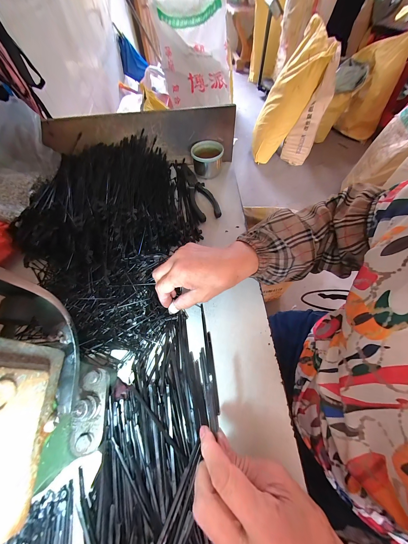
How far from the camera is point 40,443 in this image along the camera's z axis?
120 mm

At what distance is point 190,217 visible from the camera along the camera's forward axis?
1.288 feet

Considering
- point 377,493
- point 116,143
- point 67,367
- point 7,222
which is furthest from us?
point 116,143

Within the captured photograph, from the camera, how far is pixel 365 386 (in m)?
0.23

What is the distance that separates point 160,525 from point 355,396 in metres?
0.25

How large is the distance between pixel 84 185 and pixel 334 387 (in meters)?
0.52

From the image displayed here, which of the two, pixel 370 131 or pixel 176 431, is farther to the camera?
pixel 370 131

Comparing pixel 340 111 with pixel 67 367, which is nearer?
pixel 67 367

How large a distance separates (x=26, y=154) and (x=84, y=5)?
1.74 m

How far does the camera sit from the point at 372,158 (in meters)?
1.25

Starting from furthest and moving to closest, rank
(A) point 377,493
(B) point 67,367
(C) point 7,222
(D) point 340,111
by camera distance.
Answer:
(D) point 340,111
(C) point 7,222
(A) point 377,493
(B) point 67,367

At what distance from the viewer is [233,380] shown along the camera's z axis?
260 millimetres

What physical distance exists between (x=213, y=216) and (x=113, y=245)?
197 millimetres

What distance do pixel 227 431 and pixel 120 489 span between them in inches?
4.84

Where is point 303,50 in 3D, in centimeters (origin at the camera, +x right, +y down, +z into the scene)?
(67.8, -151.4, 135.6)

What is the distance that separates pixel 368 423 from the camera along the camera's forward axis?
0.23 metres

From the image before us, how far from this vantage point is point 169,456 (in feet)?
0.70

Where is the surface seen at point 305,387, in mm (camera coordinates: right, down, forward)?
(162, 185, 317)

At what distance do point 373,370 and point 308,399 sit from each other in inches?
5.20

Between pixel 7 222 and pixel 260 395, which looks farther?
pixel 7 222

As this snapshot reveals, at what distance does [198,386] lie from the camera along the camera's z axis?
259 mm

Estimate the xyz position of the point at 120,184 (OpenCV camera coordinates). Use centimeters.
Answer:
(-15.1, -15.9, 35.9)

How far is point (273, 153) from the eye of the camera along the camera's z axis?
1.71 meters
